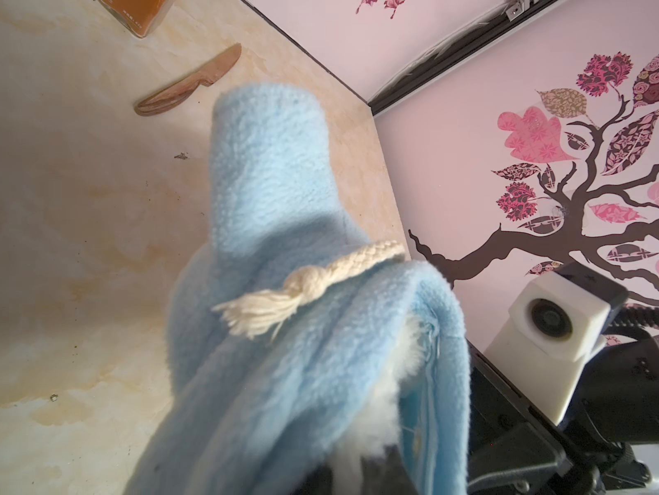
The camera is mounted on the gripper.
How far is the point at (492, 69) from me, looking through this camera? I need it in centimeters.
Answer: Approx. 66.3 centimeters
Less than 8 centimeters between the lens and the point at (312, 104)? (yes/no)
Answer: No
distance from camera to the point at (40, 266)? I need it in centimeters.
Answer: Approx. 19.5 centimeters
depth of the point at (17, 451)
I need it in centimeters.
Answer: Approx. 17.1 centimeters
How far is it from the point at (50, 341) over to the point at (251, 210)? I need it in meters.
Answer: Approx. 0.197 meters
